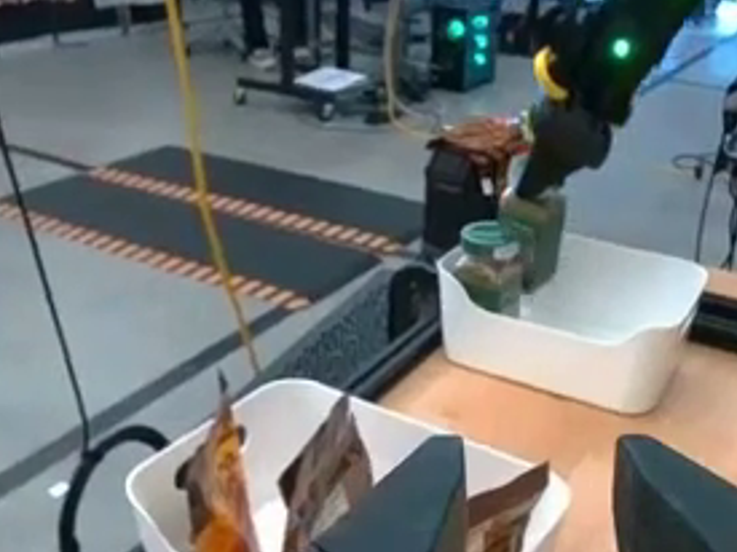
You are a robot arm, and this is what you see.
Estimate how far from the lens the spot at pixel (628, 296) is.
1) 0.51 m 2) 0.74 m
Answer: 2)
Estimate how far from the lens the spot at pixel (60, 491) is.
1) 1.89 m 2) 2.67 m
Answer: 1)
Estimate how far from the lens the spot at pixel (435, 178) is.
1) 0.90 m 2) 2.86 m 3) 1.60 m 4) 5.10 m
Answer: 2)
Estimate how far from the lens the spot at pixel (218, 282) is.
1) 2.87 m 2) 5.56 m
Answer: 1)
